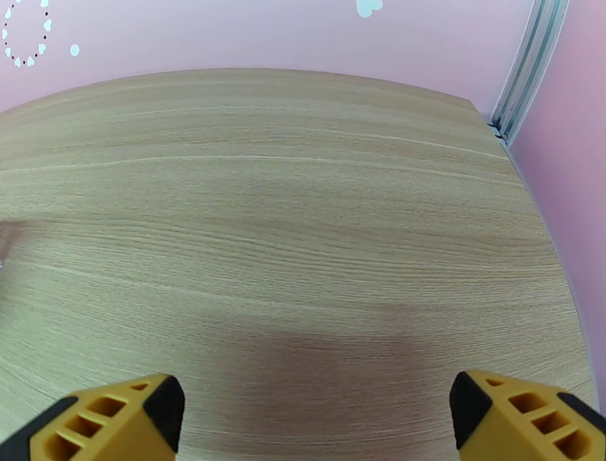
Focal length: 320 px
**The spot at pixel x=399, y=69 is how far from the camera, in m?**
0.375m

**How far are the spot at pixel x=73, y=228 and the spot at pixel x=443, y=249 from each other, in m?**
0.289m

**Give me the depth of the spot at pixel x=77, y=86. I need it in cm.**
36.1cm

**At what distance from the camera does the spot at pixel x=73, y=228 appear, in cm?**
19.8cm

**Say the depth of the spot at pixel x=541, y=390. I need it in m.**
0.064m

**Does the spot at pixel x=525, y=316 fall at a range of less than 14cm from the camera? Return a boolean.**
False

